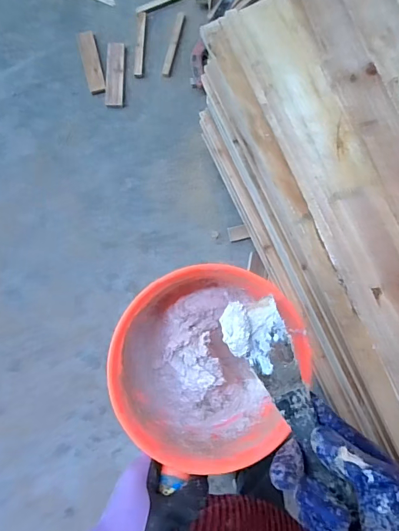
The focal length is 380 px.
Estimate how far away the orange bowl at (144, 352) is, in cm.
40.9
